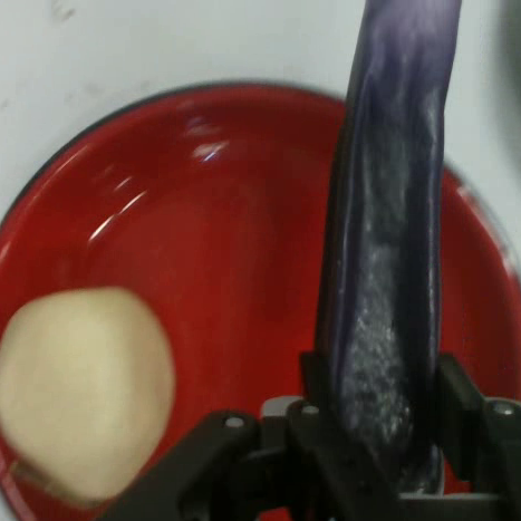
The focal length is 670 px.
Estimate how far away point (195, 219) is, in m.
0.322
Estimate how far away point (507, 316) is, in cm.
27.6
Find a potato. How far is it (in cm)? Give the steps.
Pixel: (81, 391)
Edges: (74, 290), (92, 506)
Apparent size = √((92 - 74)² + (506 - 290)²) = 217 px
Physical size ≈ 9.0 cm
Distance = focal length · physical size / apparent size = 670 · 9.0 / 217 = 27.8 cm
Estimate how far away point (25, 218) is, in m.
0.302
